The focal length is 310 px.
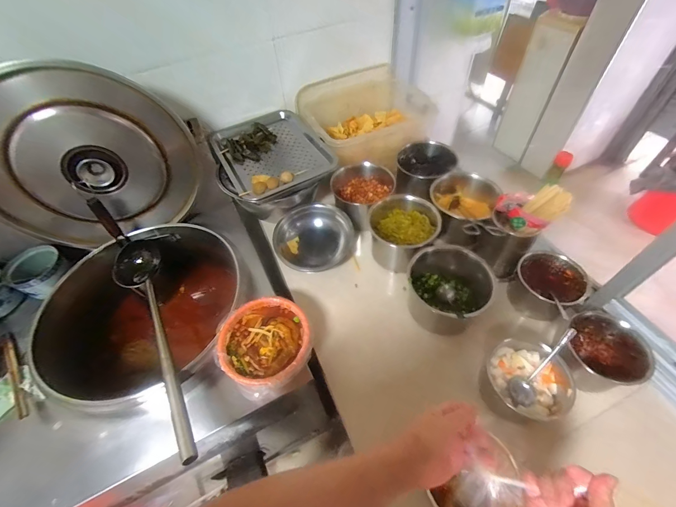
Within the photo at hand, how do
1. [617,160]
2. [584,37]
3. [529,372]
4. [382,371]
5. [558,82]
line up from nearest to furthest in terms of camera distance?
[529,372] → [382,371] → [584,37] → [558,82] → [617,160]

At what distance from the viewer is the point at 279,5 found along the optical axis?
2.598 ft

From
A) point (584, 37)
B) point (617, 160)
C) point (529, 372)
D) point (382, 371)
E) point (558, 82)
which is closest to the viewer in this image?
point (529, 372)

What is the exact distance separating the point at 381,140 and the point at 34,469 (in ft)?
3.44

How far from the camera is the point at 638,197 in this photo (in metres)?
1.94

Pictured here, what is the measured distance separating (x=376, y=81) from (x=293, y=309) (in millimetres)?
766

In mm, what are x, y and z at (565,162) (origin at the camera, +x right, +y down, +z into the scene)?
(457, -182, 632)

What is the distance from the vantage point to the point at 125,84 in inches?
34.97

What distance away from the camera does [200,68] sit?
78.2cm

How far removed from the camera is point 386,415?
0.68 meters

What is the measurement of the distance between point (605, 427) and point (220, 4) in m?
1.18

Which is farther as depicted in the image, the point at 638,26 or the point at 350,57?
the point at 638,26

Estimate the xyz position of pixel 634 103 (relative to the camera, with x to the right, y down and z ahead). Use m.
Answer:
(1.833, -0.931, 1.947)

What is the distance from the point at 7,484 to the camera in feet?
1.87

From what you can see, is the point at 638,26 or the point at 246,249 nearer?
the point at 246,249

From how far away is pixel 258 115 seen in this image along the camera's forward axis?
94.2 cm

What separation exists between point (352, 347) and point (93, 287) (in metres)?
0.71

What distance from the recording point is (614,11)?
1.45 metres

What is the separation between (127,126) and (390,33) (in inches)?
32.91

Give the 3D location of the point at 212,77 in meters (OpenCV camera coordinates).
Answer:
(-0.327, -0.457, 0.817)

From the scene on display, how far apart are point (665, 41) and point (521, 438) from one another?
7.709ft

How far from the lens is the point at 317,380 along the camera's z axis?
688 mm

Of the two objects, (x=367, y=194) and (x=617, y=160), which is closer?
(x=367, y=194)
